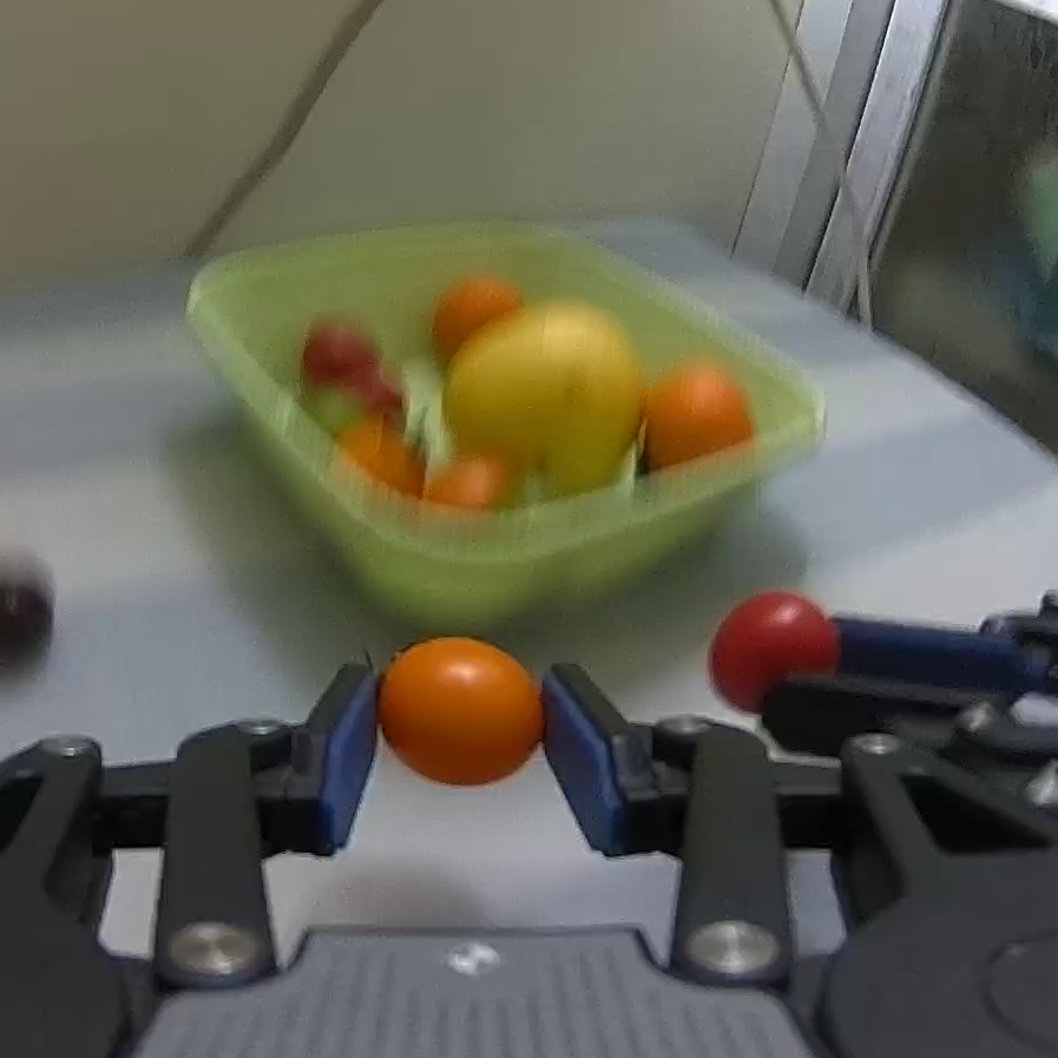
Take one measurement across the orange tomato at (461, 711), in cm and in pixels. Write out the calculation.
True size ≈ 2.5 cm
Edge pixels: (461, 637), (461, 787)
Apparent size = 787 − 637 = 150 px
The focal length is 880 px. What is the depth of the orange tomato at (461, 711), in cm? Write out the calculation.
Distance = focal length × true size / apparent size = 880 × 2.5 / 150 = 14.7 cm
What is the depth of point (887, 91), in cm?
55.1
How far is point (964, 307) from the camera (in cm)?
56.8
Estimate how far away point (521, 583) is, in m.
0.230
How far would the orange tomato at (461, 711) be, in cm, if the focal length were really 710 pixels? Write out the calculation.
Distance = focal length × true size / apparent size = 710 × 2.5 / 150 = 11.8 cm
